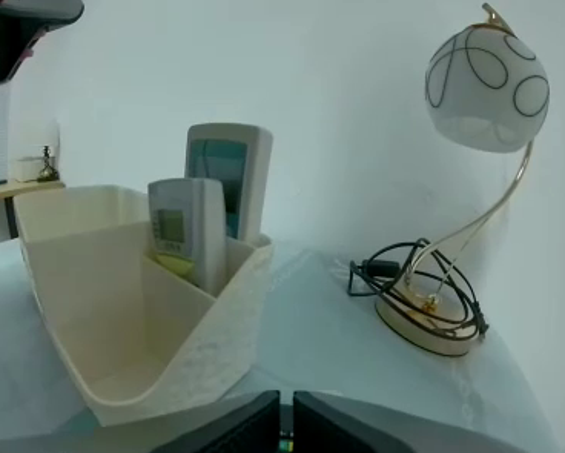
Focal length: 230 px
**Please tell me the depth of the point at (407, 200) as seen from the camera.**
40.6 centimetres

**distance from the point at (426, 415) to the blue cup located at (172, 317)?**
I can't tell, because I don't see any blue cup.

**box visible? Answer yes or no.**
yes

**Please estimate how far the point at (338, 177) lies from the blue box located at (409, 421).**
I don't see the blue box anywhere in the frame.

